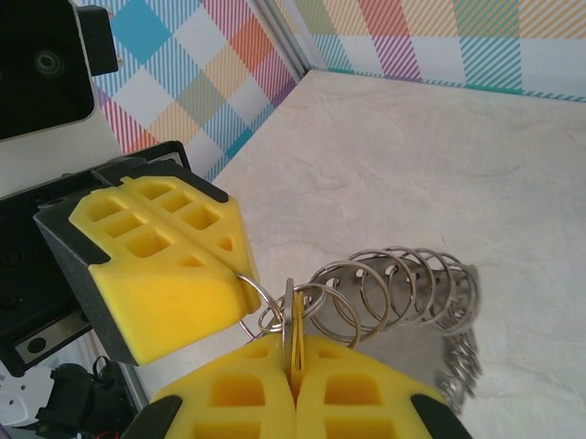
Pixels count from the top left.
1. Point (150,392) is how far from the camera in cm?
Close to 57.4 cm.
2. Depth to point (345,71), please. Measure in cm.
80.4 cm.
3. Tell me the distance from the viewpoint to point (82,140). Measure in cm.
Maybe 13.7 cm.
